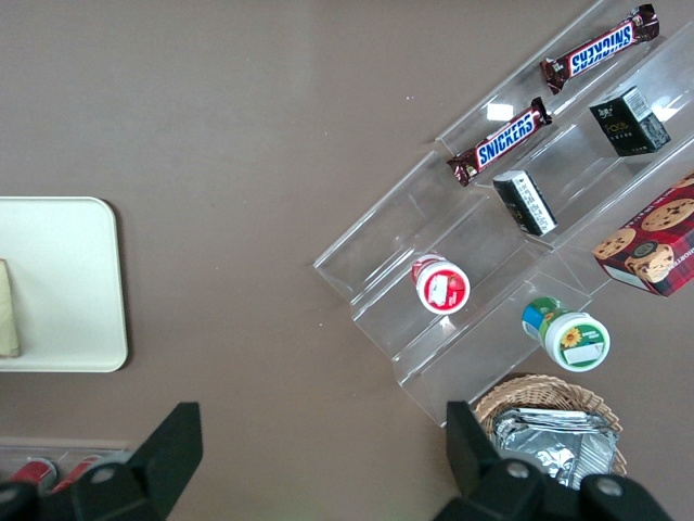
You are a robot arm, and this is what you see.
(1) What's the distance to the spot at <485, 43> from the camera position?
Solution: About 55.5 cm from the camera.
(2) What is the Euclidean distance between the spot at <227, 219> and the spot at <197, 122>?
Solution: That's roughly 13.3 cm.
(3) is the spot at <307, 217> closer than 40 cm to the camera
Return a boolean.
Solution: False
